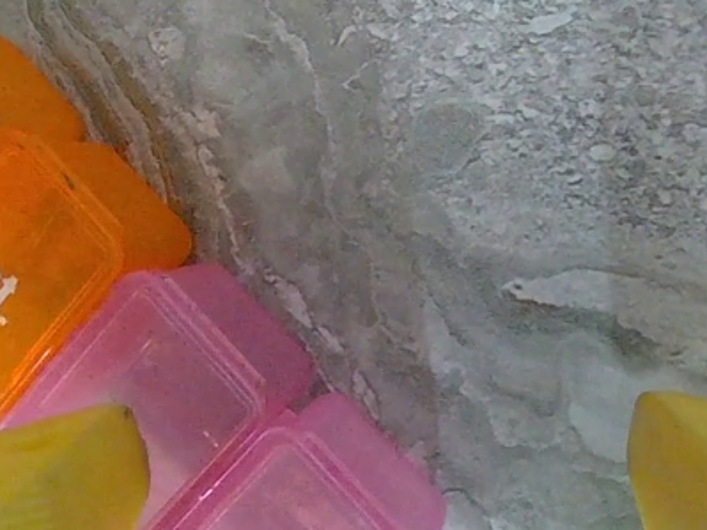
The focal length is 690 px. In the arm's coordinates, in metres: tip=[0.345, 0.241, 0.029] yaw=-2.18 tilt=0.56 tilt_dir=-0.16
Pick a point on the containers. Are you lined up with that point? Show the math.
Containers: pixel (2, 273)
Going straight down, the gripper lands at: (407, 402)
Error right in the image ≈ -0.054 m
Error up in the image ≈ 0.022 m
Image right, in the arm's axes = (cos(yaw), sin(yaw)) = (cos(-2.18), sin(-2.18)) = (-0.572, -0.820)
Image up, in the arm's axes = (-sin(yaw), cos(yaw)) = (0.820, -0.572)
Move = error right · image right + error up · image up = -0.054 · (-0.572, -0.820) + 0.022 · (0.820, -0.572) = (0.049, 0.032) m
Goal = tip + move = (0.345, 0.241) + (0.049, 0.032) = (0.394, 0.273) m
Distance to move = √(0.049² + 0.032²) = 0.059 m
Lined up (within 0.02 m)? 0.059 ≥ 0.02, so no
